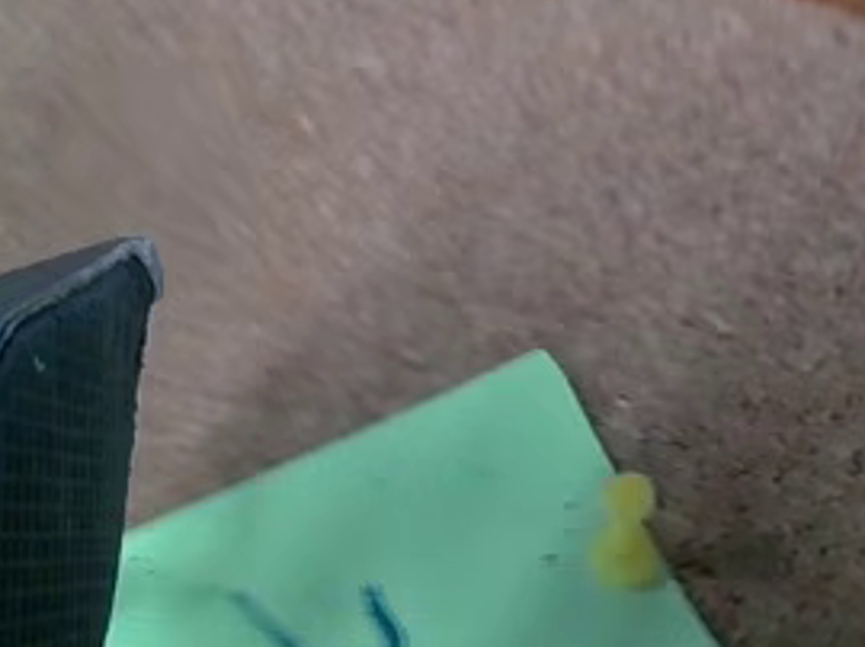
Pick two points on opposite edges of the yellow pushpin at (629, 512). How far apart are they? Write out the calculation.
Actual span ≈ 1.4 cm
Edges: (629, 472), (629, 587)
Span in the image = 587 - 472 = 115 px
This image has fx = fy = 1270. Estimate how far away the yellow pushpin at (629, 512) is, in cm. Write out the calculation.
Distance from the camera = focal length · actual span / span in the image = 1270 · 1.4 / 115 = 15.5 cm
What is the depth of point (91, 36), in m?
0.220
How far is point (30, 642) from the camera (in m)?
0.075
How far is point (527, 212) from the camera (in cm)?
18.1
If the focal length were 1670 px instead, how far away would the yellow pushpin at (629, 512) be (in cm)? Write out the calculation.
Distance from the camera = focal length · actual span / span in the image = 1670 · 1.4 / 115 = 20.3 cm
